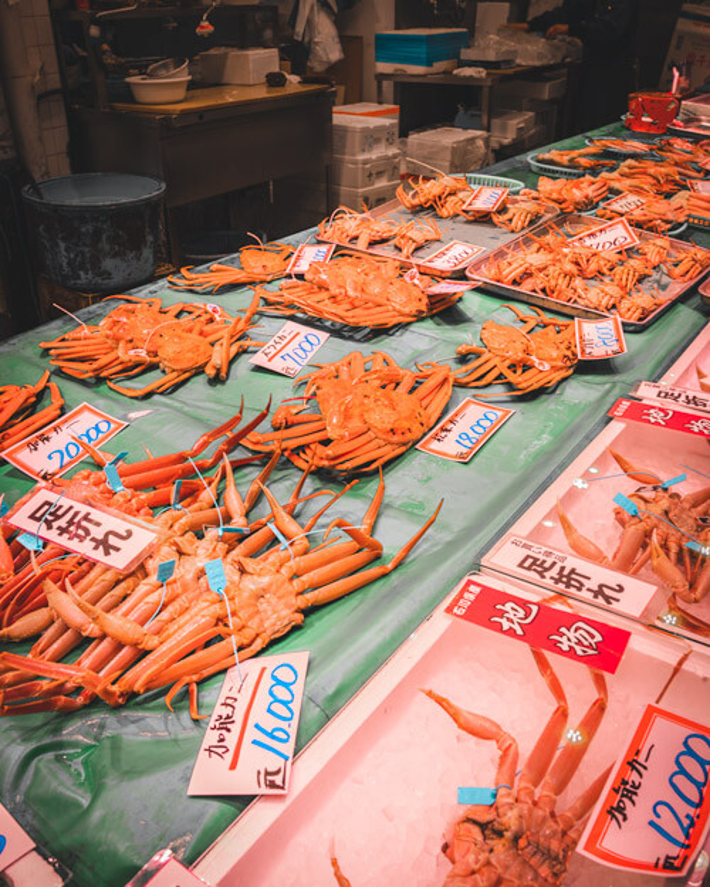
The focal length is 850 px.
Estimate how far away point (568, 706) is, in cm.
148.2
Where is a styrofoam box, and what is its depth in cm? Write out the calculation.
Pixel: (446, 151)
Opposite edges: (406, 153), (487, 146)
Apparent span = sqrt((487 - 406)^2 + (153 - 146)^2) = 81 px
Actual span: about 43.4 cm
Depth = focal length * actual span / apparent span = 850 * 43.4 / 81 = 455.4 cm
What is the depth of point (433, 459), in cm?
190.0
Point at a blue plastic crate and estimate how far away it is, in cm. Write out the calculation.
Pixel: (419, 46)
Opposite edges: (375, 50), (467, 41)
Apparent span = sqrt((467 - 375)^2 + (50 - 41)^2) = 92 px
Actual span: about 54.1 cm
Depth = focal length * actual span / apparent span = 850 * 54.1 / 92 = 499.8 cm
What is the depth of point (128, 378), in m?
2.142
